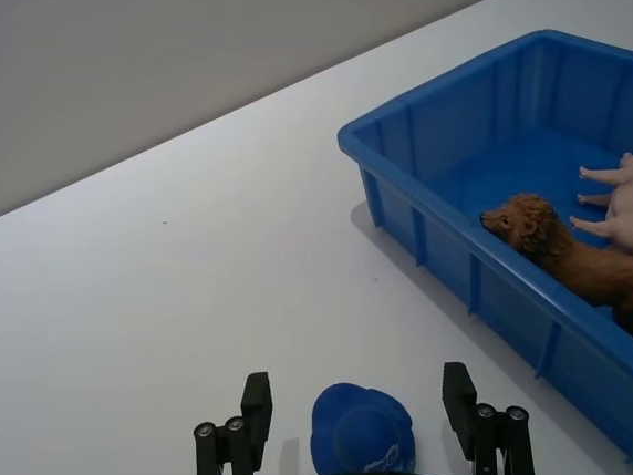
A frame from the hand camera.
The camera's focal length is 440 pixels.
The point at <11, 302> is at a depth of 32.9 centimeters.
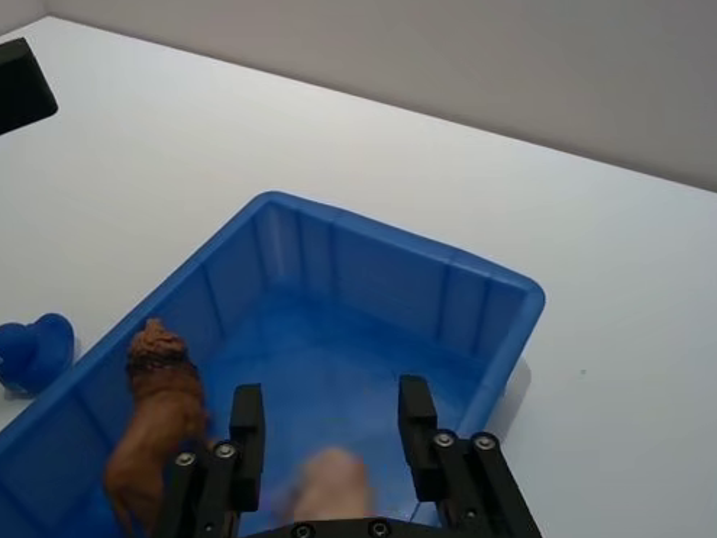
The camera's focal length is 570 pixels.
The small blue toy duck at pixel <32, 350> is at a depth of 31.8 centimeters.
